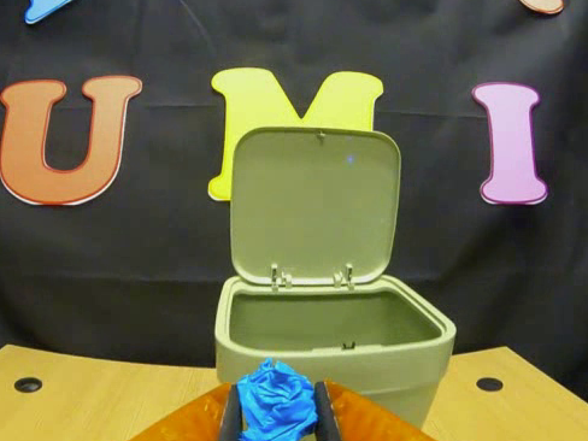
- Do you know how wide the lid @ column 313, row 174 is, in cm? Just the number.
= 18.9
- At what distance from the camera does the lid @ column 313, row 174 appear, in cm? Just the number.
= 42.0
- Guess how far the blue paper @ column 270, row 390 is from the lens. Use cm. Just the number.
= 13.0
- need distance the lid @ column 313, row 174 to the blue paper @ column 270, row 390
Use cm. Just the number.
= 32.2
